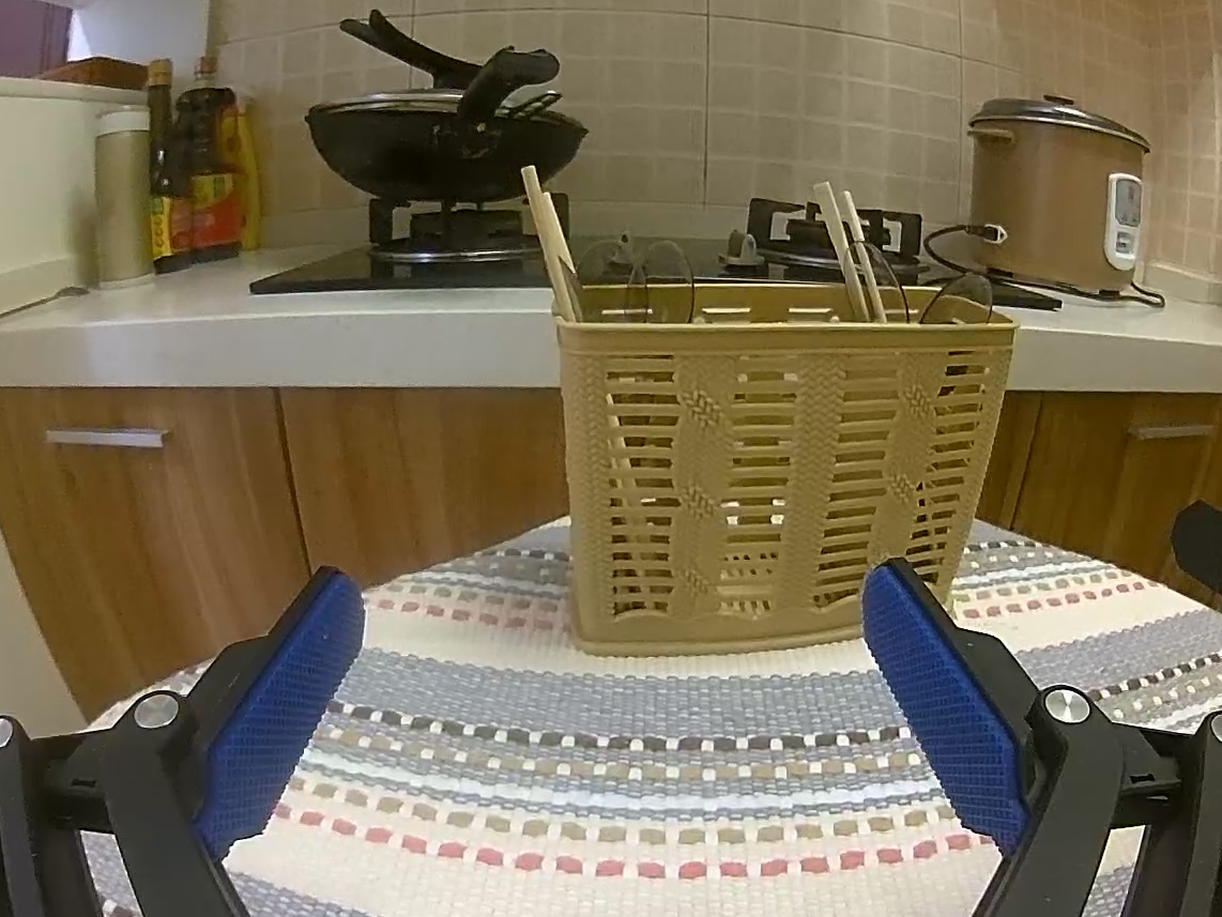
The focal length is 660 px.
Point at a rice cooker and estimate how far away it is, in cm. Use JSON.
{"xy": [1057, 173], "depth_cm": 66.0}
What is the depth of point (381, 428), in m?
0.442
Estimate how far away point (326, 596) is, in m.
0.098
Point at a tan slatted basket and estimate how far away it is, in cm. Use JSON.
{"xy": [754, 458], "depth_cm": 24.0}
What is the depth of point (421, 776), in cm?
20.3
